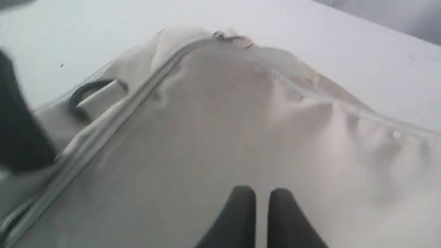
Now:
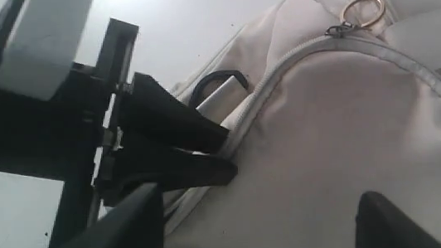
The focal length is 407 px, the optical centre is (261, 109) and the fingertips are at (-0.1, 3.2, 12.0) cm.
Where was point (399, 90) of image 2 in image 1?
[259, 85]
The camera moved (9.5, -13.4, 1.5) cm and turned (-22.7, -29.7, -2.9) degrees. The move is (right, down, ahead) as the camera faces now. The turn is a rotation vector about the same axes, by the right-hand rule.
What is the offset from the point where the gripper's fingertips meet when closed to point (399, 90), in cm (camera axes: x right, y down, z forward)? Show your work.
Same point in image 1: (259, 85)
Lens distortion: small
With the camera's turn undone = (259, 85) rotated by (22.7, 29.7, 2.9) degrees = (516, -107)
Shift in y = -107 − 90 = -197 px
Pixels from centre = -107 − 109 = -216 px
Depth = (focal length × move down − pixels from centre × move ahead) ÷ shift = (407 × (-13.4) − (-216) × 1.5) ÷ (-197) = (-5453.8 − (-324)) ÷ (-197) = -5129.8 ÷ (-197) = 26.0 cm
Right of the camera = (x − centre x) × depth ÷ focal length = (399 − 261) × 26.0 ÷ 407 = 8.8 cm
Down from the camera = (y − centre y) × depth ÷ focal length = (90 − 109) × 26.0 ÷ 407 = -1.2 cm
Offset = (right, down, depth) − fingertips = (8.8, -1.2, 26.0) − (-0.1, 3.2, 12.0) = (8.9, -4.4, 14.0) cm
Between the fingers? no
